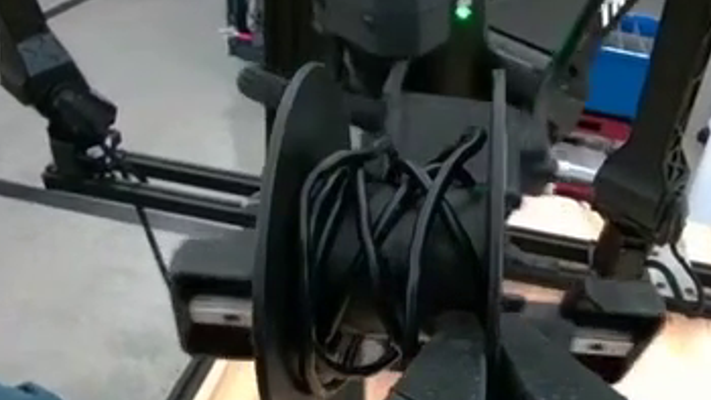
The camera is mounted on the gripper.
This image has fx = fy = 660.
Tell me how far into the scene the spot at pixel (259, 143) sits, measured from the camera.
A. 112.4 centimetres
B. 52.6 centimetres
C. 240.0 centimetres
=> C
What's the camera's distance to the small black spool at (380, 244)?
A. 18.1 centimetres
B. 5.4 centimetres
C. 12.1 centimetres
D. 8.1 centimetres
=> C
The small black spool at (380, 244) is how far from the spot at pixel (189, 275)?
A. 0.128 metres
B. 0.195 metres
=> A
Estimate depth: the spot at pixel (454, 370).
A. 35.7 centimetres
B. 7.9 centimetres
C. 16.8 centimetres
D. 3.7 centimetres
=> B
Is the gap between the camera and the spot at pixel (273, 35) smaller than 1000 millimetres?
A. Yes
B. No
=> A
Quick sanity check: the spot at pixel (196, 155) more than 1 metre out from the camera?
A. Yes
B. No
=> A
